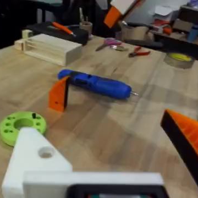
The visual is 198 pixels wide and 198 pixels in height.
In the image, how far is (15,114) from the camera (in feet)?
1.280

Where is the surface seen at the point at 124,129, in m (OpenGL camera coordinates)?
(0.055, -0.065, -0.447)

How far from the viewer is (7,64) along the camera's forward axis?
0.620 meters

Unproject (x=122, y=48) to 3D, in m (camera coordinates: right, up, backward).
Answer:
(0.099, 0.219, -0.897)

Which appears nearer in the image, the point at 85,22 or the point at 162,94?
the point at 162,94

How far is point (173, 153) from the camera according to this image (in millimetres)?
410

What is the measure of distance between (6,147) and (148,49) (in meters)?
0.780

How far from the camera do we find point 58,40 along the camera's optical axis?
0.732 m

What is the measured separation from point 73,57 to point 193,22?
1584 millimetres

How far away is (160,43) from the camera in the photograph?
132.4cm

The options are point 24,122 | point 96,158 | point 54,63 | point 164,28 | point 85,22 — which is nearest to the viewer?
point 96,158

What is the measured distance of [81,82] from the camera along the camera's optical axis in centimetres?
54.2

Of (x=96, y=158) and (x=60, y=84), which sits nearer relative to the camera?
(x=96, y=158)

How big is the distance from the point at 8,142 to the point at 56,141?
8.9 cm

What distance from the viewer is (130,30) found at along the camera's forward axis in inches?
58.85

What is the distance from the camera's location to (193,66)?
0.840 meters

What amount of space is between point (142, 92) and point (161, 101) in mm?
58

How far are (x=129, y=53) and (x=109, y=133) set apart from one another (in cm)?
51.0

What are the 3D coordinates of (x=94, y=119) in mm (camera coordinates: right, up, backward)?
(-11, -45, -456)

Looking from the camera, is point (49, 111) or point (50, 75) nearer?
point (49, 111)

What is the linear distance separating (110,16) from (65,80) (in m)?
0.153

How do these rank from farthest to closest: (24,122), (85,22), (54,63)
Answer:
1. (85,22)
2. (54,63)
3. (24,122)

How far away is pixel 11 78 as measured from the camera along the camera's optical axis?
55.2 centimetres
